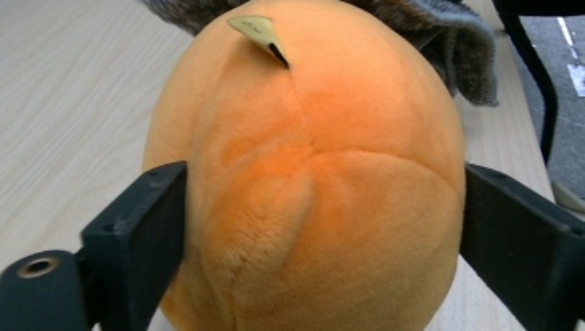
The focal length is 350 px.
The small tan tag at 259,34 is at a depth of 8 cm.
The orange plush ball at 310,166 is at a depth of 7 cm.
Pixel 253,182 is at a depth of 7 cm.
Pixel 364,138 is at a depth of 7 cm.
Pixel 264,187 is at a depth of 7 cm.
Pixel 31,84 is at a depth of 29 cm.
